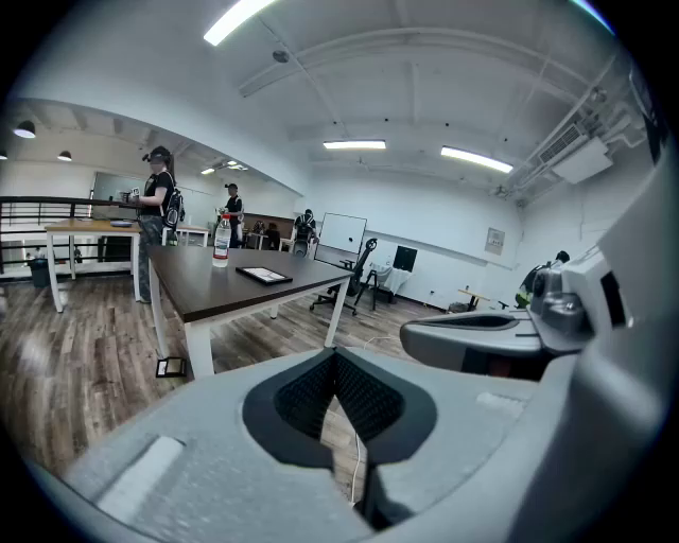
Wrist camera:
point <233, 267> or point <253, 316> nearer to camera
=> point <233, 267>
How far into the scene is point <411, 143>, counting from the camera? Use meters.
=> 2.52
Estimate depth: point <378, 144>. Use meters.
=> 2.32
